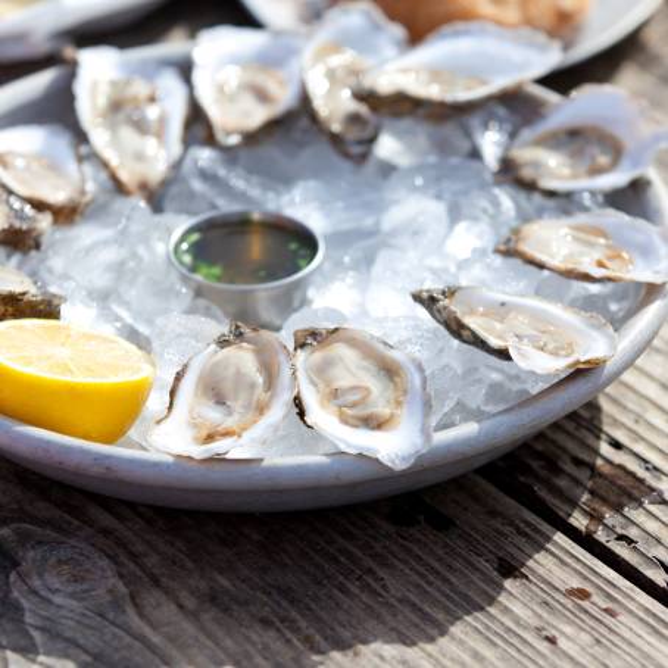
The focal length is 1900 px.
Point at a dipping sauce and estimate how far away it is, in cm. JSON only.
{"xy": [246, 250], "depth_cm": 79.9}
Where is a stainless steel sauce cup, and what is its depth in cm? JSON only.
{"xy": [252, 295], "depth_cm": 76.0}
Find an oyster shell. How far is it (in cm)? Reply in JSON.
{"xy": [462, 65], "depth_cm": 87.2}
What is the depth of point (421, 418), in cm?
65.3
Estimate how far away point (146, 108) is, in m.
0.857
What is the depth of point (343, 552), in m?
0.669
